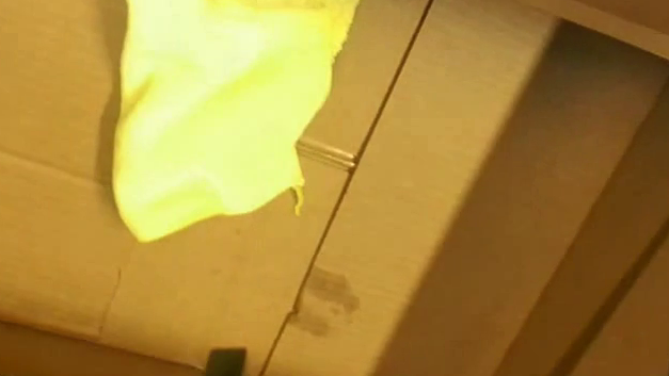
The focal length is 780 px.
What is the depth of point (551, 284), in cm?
54.6
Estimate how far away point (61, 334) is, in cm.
50.3
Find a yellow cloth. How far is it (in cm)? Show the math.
Location: (219, 97)
Edge pixels: (120, 60), (348, 36)
Apparent span = √((348 − 120)² + (60 − 36)²) = 229 px
True span ≈ 12.0 cm
Distance from the camera = focal length × true span / apparent span = 780 × 12.0 / 229 = 40.9 cm
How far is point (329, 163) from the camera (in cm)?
47.4
